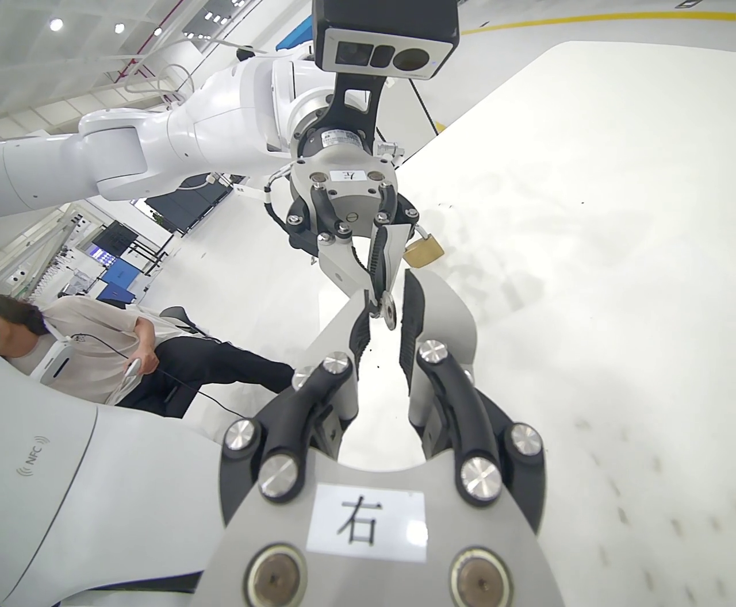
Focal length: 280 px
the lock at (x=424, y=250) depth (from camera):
33.0 cm
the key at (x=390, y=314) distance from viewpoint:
14.5 cm
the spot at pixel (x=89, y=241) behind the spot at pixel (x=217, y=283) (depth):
94.1 cm
